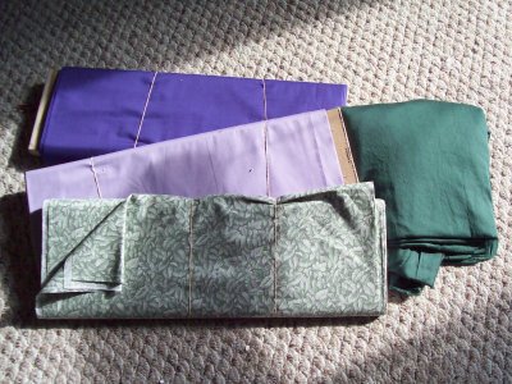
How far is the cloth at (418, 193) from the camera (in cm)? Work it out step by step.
Endpoints: (368, 104), (415, 294)
Actual span ≈ 35.7 cm
Apparent span = √((415 − 368)² + (294 − 104)²) = 196 px
Focal length ≈ 530 px
Distance = focal length × actual span / apparent span = 530 × 35.7 / 196 = 96.5 cm
